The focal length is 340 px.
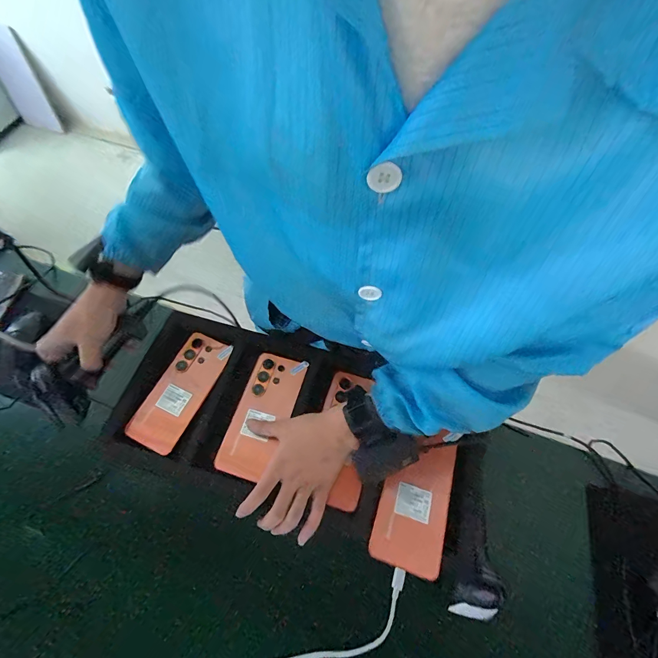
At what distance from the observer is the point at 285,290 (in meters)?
0.372

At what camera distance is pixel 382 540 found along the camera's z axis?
1.230 ft

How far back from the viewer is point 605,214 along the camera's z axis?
0.179 m

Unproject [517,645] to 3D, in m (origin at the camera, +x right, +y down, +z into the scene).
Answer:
(0.262, 0.441, 0.464)

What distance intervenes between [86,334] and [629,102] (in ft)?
1.778

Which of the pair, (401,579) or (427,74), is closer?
(427,74)

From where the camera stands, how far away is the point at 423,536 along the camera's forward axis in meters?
0.376

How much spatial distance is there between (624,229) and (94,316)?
53.4 cm

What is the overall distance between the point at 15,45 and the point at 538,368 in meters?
2.805

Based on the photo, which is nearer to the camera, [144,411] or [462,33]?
[462,33]

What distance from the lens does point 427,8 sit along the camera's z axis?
14.0 cm

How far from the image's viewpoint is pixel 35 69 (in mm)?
1846

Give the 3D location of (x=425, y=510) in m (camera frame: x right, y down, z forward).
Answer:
(0.113, 0.212, 0.392)

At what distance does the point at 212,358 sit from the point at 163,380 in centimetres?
7.4

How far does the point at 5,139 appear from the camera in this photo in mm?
1804

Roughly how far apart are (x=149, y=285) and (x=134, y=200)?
0.115 meters

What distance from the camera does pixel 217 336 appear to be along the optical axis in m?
0.527

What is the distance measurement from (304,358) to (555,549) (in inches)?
18.40

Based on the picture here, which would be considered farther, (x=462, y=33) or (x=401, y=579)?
(x=401, y=579)

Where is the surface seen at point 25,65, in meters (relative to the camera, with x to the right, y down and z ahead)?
(-1.577, -1.361, 1.791)

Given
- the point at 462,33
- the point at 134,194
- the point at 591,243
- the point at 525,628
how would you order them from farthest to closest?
the point at 525,628
the point at 134,194
the point at 591,243
the point at 462,33

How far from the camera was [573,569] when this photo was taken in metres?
0.475

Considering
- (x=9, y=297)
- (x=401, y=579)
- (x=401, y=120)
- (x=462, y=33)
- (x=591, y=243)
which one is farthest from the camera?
(x=9, y=297)
